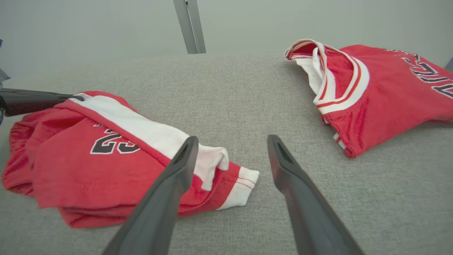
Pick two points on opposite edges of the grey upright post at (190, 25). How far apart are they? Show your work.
Real size ≈ 7.8 cm
Opposite edges: (180, 28), (201, 24)
Size in pixels = √((201 − 180)² + (28 − 24)²) = 21 px
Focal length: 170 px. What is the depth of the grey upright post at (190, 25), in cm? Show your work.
Distance = focal length × real size ÷ size in pixels = 170 × 7.8 ÷ 21 = 63.1 cm
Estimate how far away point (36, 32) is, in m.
0.661
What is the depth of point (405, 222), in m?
0.127
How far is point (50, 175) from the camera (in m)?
0.122
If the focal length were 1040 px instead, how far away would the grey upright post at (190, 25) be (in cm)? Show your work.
Distance = focal length × real size ÷ size in pixels = 1040 × 7.8 ÷ 21 = 386.3 cm
